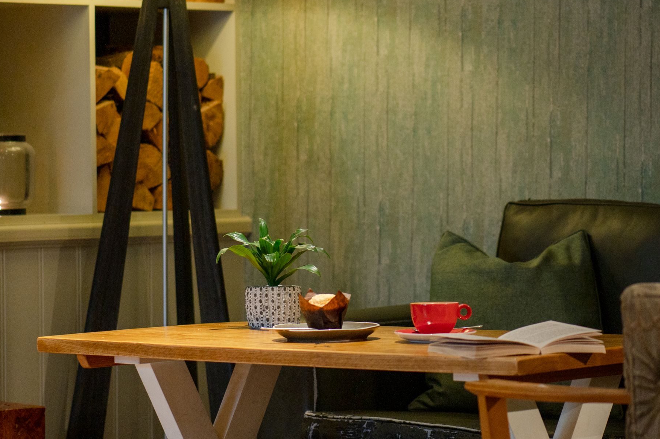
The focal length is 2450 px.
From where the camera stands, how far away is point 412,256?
7.08m

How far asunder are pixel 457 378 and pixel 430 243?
2.94m

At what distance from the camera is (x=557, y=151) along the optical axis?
21.3ft

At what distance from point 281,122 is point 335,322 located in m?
2.89

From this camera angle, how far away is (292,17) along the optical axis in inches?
295

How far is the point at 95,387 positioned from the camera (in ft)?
21.4

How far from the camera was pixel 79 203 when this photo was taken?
698 cm

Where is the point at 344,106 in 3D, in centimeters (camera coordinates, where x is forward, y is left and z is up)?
(734, -4, 34)

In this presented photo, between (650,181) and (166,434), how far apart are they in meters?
1.64

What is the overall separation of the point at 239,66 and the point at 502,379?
362 centimetres

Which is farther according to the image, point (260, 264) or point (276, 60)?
point (276, 60)

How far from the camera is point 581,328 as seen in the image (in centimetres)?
435

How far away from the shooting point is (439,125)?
22.8 ft

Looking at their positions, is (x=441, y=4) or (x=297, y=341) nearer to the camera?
(x=297, y=341)

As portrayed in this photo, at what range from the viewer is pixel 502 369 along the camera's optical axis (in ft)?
13.0

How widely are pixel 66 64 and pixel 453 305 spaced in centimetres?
259

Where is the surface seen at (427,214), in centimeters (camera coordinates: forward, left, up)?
(700, -28, 1)

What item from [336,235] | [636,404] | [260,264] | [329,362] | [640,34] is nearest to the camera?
[636,404]

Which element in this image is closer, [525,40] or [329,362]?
[329,362]

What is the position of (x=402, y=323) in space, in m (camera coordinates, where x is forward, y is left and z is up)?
(5.86, -0.17, -0.25)

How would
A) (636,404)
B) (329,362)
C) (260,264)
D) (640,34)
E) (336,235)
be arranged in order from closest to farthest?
(636,404) < (329,362) < (260,264) < (640,34) < (336,235)

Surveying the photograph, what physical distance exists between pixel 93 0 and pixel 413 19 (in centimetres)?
92

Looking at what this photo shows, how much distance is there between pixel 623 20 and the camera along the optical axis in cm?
623
